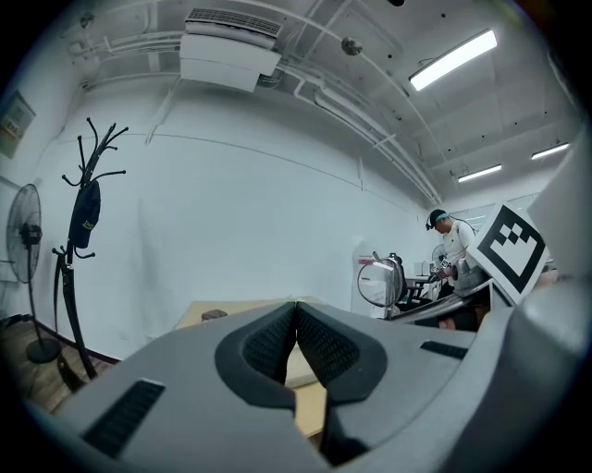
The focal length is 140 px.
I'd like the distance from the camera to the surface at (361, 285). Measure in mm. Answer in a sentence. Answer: The surface at (361, 285) has a depth from the camera of 1652 millimeters.
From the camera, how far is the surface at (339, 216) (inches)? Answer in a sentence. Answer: The estimated depth of the surface at (339, 216) from the camera is 72.6 inches.
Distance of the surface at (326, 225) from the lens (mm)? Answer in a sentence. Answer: From the lens, the surface at (326, 225) is about 1714 millimeters away.
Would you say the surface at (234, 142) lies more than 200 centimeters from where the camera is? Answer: No
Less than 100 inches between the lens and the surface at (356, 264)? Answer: Yes
